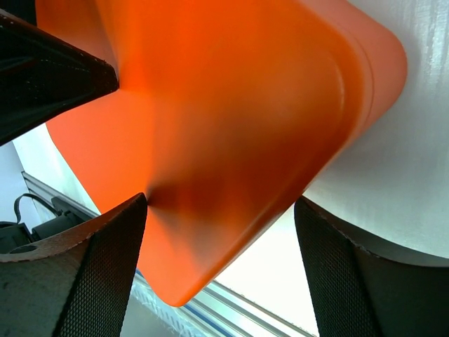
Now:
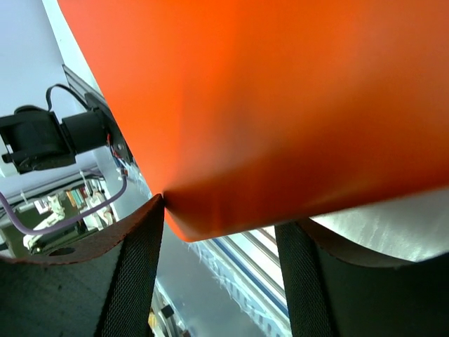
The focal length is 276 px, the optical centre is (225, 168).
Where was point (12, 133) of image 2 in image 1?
out of view
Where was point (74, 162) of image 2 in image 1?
hidden
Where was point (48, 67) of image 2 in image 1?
[7, 175]
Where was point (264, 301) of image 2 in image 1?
out of view
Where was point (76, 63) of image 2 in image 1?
[43, 171]
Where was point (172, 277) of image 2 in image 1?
out of view
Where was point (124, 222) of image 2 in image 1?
on the gripper
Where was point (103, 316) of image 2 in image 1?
on the gripper
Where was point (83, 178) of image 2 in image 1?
hidden
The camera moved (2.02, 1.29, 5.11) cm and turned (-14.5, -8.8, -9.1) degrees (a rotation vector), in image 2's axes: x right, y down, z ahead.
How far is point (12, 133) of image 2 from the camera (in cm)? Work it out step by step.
In image 1: out of view, so can't triangulate
Estimated depth ≈ 36.9 cm
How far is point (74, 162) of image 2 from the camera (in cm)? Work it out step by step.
In image 1: hidden, so can't triangulate
Estimated depth ≈ 44.3 cm
